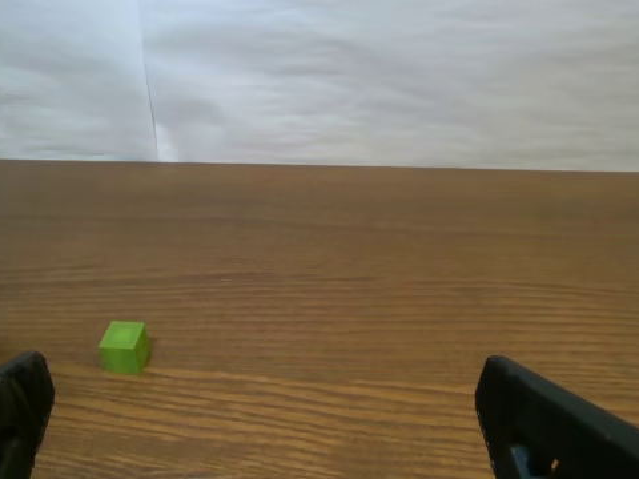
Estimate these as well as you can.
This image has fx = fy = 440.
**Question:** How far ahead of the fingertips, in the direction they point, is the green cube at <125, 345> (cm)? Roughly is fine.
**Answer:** Roughly 16 centimeters ahead of the tips.

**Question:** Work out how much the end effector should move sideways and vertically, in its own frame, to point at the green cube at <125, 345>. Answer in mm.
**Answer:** You'd move 99 millimeters left and 134 millimeters down.

